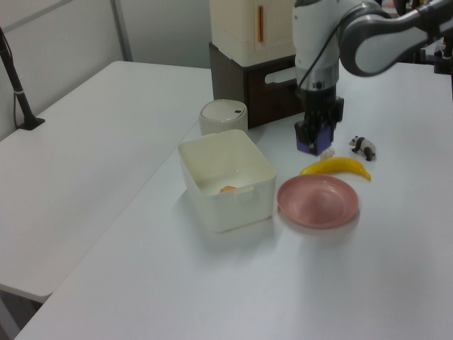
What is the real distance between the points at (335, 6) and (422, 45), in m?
0.170
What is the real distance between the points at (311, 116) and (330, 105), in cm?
4.8
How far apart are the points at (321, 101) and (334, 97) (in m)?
0.033
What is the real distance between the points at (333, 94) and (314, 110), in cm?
5.0
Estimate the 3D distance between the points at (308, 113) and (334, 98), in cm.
6.3
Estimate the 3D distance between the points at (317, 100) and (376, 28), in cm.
21.2
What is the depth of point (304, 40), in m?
0.817
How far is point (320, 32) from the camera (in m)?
0.800
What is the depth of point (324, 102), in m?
0.903
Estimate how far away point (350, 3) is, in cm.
79.4
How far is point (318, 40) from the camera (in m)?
0.809
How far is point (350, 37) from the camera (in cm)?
74.0
